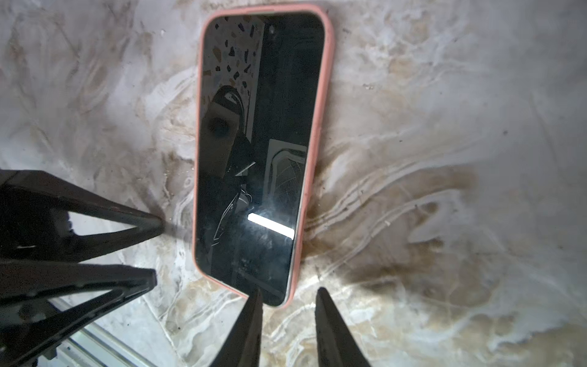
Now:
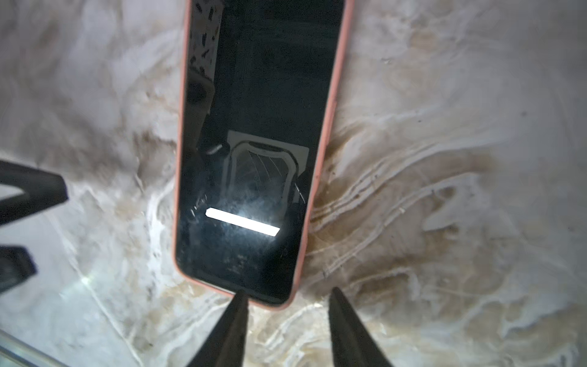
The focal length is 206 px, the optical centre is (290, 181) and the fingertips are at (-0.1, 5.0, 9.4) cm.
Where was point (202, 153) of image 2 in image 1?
[216, 170]
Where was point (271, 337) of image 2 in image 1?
[274, 330]
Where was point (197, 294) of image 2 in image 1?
[214, 288]
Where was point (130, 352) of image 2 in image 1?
[164, 333]
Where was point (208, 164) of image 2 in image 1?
[222, 179]
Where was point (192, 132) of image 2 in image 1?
[205, 153]
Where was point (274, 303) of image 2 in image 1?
[275, 301]
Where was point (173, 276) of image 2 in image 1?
[194, 272]
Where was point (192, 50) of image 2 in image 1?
[210, 82]
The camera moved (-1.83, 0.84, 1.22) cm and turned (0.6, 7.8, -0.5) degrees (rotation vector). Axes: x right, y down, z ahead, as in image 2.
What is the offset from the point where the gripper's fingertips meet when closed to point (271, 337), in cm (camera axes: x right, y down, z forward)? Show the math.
In image 1: (274, 330)
Lens distortion: small
Without the rotation = (274, 330) rotated by (-0.6, -7.8, 0.5) degrees = (244, 336)
Shift in x = 244 - 271 = -27 px
Pixels from centre = 244 - 290 = -46 px
Depth = (focal length * move right - pixels from centre * move ahead) / shift = (206 * (-1.83) - (-46) * 1.22) / (-27) = (-376.98 - (-56.12)) / (-27) = -320.86 / (-27) = 11.9 cm
Right of the camera ≈ -1.1 cm
Down from the camera ≈ 8.4 cm
From the fingertips = (right, down, depth) - fingertips = (-1.1, 8.4, 11.9) - (-0.1, 5.0, 9.4) = (-1.0, 3.4, 2.5) cm
Between the fingers? no
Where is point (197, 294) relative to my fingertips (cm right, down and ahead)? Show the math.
In image 1: (214, 288)
Lens distortion: small
Without the rotation = (214, 288) rotated by (-0.6, -7.8, 0.5) degrees = (179, 297)
Shift in x = 179 - 197 = -18 px
Pixels from centre = 179 - 290 = -111 px
Depth = (focal length * move right - pixels from centre * move ahead) / shift = (206 * (-1.83) - (-111) * 1.22) / (-18) = (-376.98 - (-135.42)) / (-18) = -241.56 / (-18) = 13.4 cm
Right of the camera ≈ -6.0 cm
Down from the camera ≈ 6.8 cm
From the fingertips = (right, down, depth) - fingertips = (-6.0, 6.8, 13.4) - (-0.1, 5.0, 9.4) = (-5.9, 1.8, 4.0) cm
Between the fingers? no
